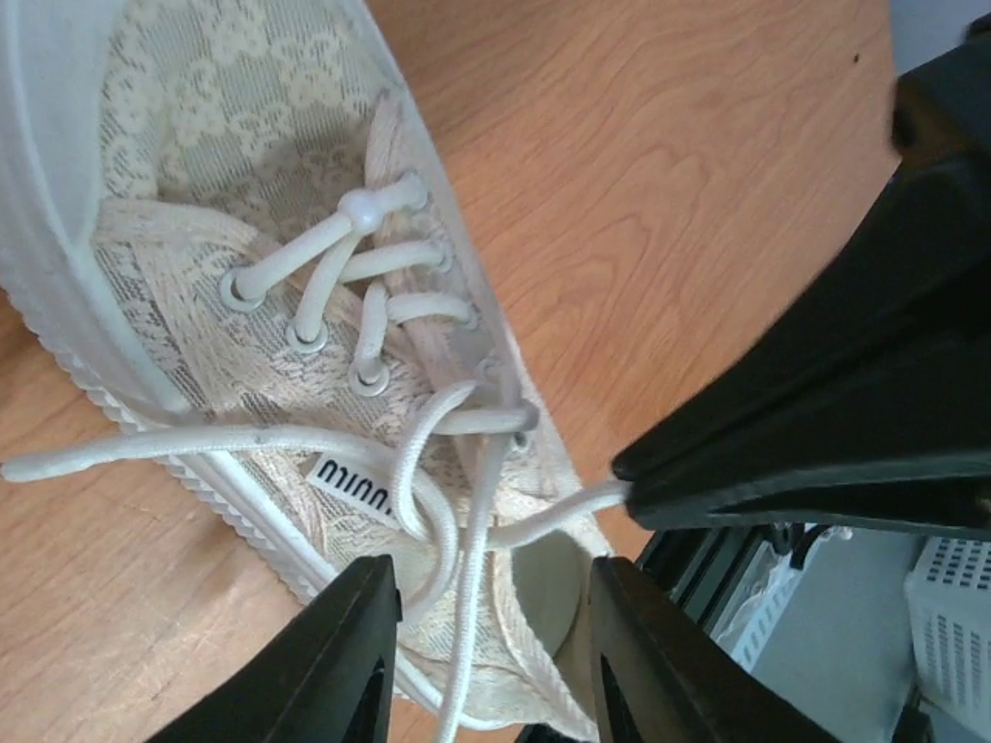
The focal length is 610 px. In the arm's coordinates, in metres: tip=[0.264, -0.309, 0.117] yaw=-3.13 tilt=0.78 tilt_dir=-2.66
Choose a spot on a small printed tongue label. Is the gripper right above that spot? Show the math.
Small printed tongue label: pixel (360, 486)
Spot straight below the gripper: (338, 510)
Offset right in the image ≈ 0.004 m
Offset up in the image ≈ 0.005 m
Image right, in the arm's axes = (cos(yaw), sin(yaw)) = (cos(-3.13), sin(-3.13)) = (-1.000, -0.012)
Image up, in the arm's axes = (-sin(yaw), cos(yaw)) = (0.012, -1.000)
Move = offset right × image right + offset up × image up = 0.004 × (-1.000, -0.012) + 0.005 × (0.012, -1.000) = (-0.004, -0.005) m
Goal = tip + move = (0.264, -0.309) + (-0.004, -0.005) = (0.260, -0.314) m
Distance to move = √((-0.004)² + (-0.005)²) = 0.006 m
Lined up (within 0.02 m)? 0.006 < 0.02, so yes
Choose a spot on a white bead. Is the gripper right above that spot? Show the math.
White bead: pixel (363, 205)
Spot straight below the gripper: (338, 510)
Offset right in the image ≈ 0.005 m
Offset up in the image ≈ 0.066 m
Image right, in the arm's axes = (cos(yaw), sin(yaw)) = (cos(-3.13), sin(-3.13)) = (-1.000, -0.012)
Image up, in the arm's axes = (-sin(yaw), cos(yaw)) = (0.012, -1.000)
Move = offset right × image right + offset up × image up = 0.005 × (-1.000, -0.012) + 0.066 × (0.012, -1.000) = (-0.004, -0.066) m
Goal = tip + move = (0.264, -0.309) + (-0.004, -0.066) = (0.260, -0.375) m
Distance to move = √((-0.004)² + (-0.066)²) = 0.066 m
Lined up (within 0.02 m)? 0.066 ≥ 0.02, so no
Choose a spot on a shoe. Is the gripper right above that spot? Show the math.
Shoe: pixel (239, 254)
Spot straight below the gripper: (338, 510)
Offset right in the image ≈ -0.017 m
Offset up in the image ≈ 0.055 m
Image right, in the arm's axes = (cos(yaw), sin(yaw)) = (cos(-3.13), sin(-3.13)) = (-1.000, -0.012)
Image up, in the arm's axes = (-sin(yaw), cos(yaw)) = (0.012, -1.000)
Move = offset right × image right + offset up × image up = -0.017 × (-1.000, -0.012) + 0.055 × (0.012, -1.000) = (0.018, -0.055) m
Goal = tip + move = (0.264, -0.309) + (0.018, -0.055) = (0.282, -0.364) m
Distance to move = √(0.018² + (-0.055)²) = 0.058 m
Lined up (within 0.02 m)? 0.058 ≥ 0.02, so no
